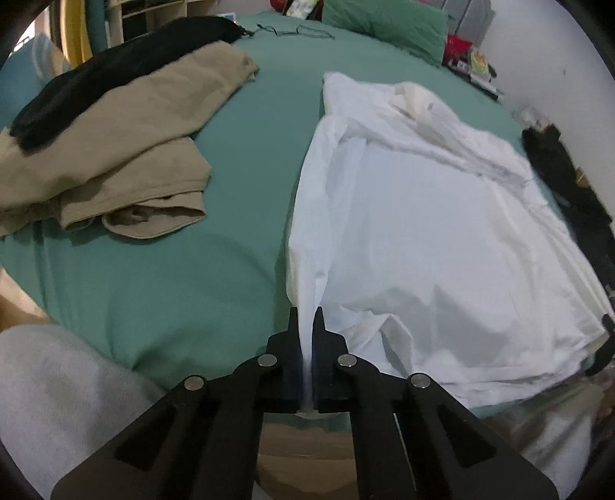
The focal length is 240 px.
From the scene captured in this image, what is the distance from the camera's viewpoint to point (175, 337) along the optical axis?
0.119 metres

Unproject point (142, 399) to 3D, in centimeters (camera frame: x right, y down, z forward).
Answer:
(-9.0, 8.2, 9.0)

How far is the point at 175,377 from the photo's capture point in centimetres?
10.8

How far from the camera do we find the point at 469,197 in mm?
228

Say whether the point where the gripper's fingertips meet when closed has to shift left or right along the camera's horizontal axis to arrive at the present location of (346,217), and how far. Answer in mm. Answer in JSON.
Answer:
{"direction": "right", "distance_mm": 32}

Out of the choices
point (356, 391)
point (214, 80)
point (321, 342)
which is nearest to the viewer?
point (356, 391)

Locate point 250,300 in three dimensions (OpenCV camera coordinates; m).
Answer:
(-0.032, 0.029, 0.139)

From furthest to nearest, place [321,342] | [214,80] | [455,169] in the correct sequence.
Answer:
1. [455,169]
2. [214,80]
3. [321,342]

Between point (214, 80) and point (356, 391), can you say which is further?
point (214, 80)

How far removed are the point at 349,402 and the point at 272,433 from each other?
76 millimetres

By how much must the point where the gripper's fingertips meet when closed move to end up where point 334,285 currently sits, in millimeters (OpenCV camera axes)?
(19, -14, 17)

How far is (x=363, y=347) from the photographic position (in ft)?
0.432

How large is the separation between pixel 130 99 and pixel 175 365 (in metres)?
0.202

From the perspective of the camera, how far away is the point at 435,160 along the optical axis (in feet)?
0.807

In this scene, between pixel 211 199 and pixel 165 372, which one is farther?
pixel 211 199

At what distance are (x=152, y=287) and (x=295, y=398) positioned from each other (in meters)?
0.116

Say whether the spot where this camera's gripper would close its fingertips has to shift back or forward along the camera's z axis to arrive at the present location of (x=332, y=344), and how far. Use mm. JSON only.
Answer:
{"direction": "back", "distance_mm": 40}

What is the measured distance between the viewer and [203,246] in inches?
5.84

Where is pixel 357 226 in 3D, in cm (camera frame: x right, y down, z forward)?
(4.0, -1.9, 17.5)

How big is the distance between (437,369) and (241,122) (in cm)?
28.2

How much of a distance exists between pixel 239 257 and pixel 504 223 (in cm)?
31.5

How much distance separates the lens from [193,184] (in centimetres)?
15.7

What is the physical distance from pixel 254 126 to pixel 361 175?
0.394ft

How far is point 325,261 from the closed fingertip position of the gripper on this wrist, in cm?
3.5

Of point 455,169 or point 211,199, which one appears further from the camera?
point 455,169

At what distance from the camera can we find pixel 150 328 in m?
0.117

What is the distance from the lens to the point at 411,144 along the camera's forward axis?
245 mm
